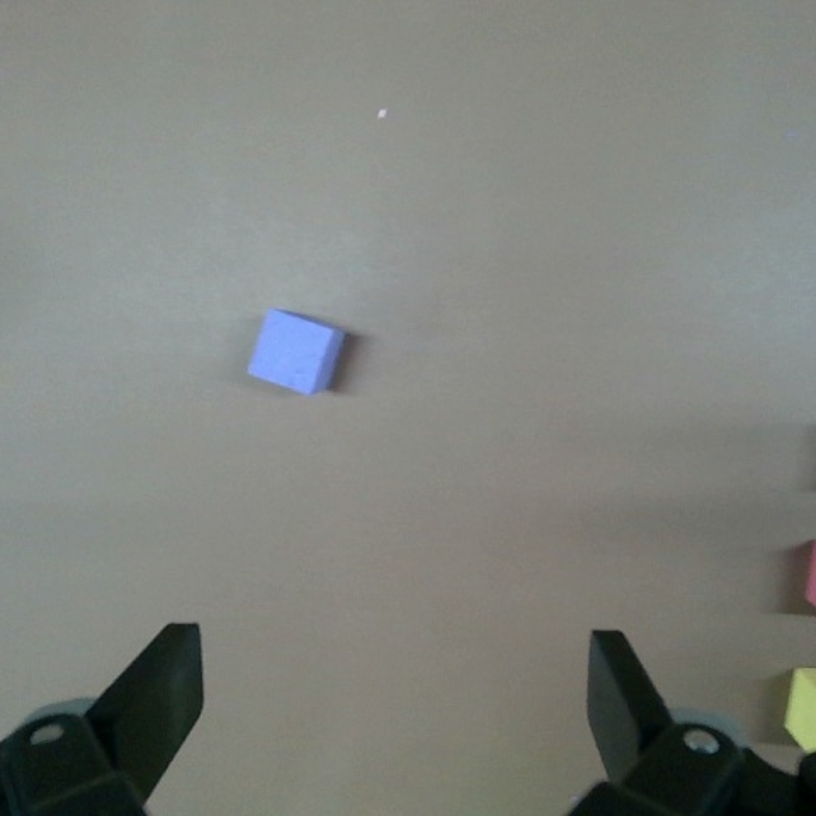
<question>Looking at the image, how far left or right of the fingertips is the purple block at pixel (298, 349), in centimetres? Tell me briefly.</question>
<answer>11.0cm left or so.</answer>
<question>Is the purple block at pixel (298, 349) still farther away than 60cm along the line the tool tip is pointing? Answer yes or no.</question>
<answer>no</answer>
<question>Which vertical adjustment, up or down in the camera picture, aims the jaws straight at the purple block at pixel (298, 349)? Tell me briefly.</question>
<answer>Up from the camera's view.</answer>
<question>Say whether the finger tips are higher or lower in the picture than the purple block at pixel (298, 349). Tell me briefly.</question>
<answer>The finger tips are lower in the picture.</answer>
